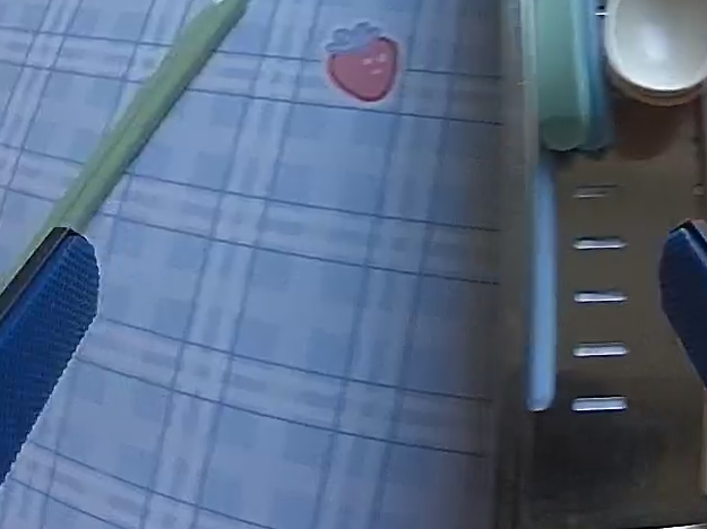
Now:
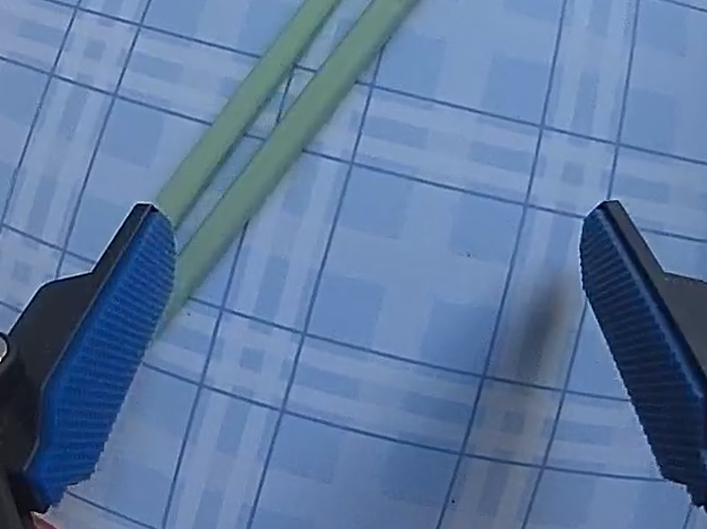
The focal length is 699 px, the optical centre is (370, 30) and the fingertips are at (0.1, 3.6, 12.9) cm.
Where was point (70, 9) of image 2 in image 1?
out of view
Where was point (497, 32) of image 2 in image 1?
[201, 137]
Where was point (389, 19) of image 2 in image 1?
[139, 137]
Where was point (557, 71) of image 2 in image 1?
[234, 157]
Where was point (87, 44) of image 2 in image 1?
out of view
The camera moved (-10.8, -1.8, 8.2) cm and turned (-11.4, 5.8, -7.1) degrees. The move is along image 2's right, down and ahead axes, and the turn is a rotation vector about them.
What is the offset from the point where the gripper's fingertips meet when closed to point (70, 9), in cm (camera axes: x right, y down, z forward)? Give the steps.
In image 1: out of view, so can't triangulate
Depth ≈ 14.5 cm
Right of the camera ≈ -6.7 cm
Down from the camera ≈ -0.5 cm
Offset = (right, down, depth) - fingertips = (-6.7, -0.5, 14.5) - (0.1, 3.6, 12.9) = (-6.8, -4.1, 1.6) cm
If I closed now, would that point be between the fingertips? no
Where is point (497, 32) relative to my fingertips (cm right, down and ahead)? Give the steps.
In image 1: (201, 137)
Lens distortion: small
Without the rotation = (201, 137) rotated by (11.4, -5.8, 7.1) degrees = (122, -28)
Disparity in x = 122 - 497 = -375 px
Pixels from centre = 122 - 370 = -248 px
Depth = (focal length · move right - pixels from centre · move ahead) / disparity = (699 · (-10.8) - (-248) · 8.2) / (-375) = (-7549.2 - (-2033.6)) / (-375) = -5515.6 / (-375) = 14.7 cm
Right of the camera = (x - centre x) · depth / focal length = (497 - 370) · 14.7 / 699 = 2.7 cm
Down from the camera = (y - centre y) · depth / focal length = (32 - 30) · 14.7 / 699 = 0.0 cm
Offset = (right, down, depth) - fingertips = (2.7, 0.0, 14.7) - (0.1, 3.6, 12.9) = (2.6, -3.6, 1.8) cm
If I closed now, would that point be between the fingertips? no
